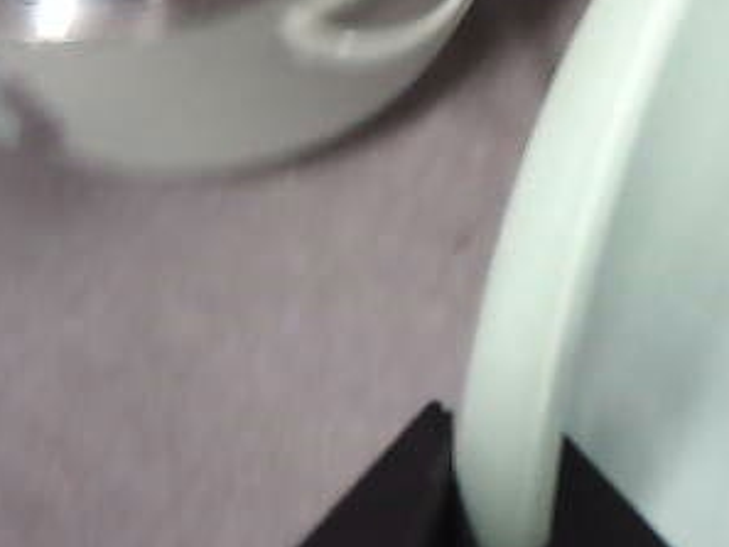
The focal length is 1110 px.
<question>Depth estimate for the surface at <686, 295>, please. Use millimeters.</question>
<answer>153 millimeters</answer>
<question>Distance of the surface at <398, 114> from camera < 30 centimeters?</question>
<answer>no</answer>
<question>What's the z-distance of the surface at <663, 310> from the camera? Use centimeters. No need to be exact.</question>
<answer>15 centimeters</answer>
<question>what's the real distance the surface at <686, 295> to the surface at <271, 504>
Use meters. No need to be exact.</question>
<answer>0.29 meters</answer>
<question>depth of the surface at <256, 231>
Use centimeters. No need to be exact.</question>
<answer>46 centimeters</answer>
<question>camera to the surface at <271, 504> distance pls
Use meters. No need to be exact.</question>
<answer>0.42 meters</answer>
